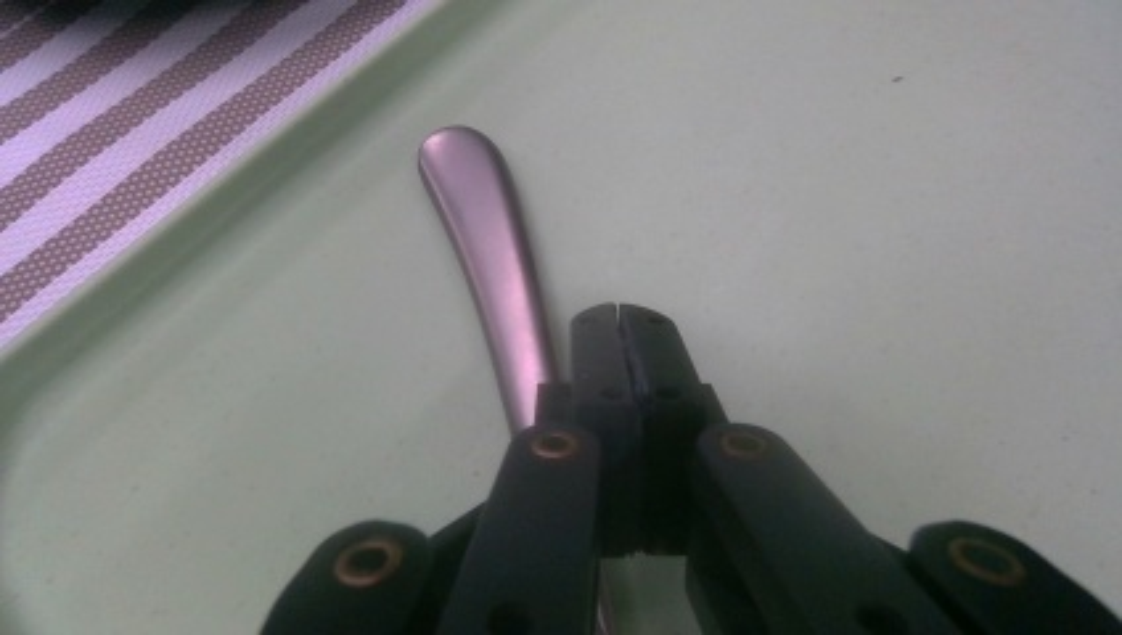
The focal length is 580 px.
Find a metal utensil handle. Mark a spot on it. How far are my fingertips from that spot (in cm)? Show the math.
Where the fingertips would meet: at (613, 350), depth: about 11.2 cm
Metal utensil handle: at (482, 250), depth: about 11.9 cm
Ahead = object depth - fingertip depth = 11.9 - 11.2 = 0.7 cm
Right of the fingertips: about -2.6 cm
Down from the fingertips: about -2.0 cm
Distance = sqrt(ahead^2 + right^2 + down^2) = sqrt(0.7^2 + (-2.6)^2 + (-2.0)^2) = 3.4 cm
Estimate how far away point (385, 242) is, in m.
0.124
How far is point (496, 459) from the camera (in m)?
0.108
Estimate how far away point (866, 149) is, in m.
0.129
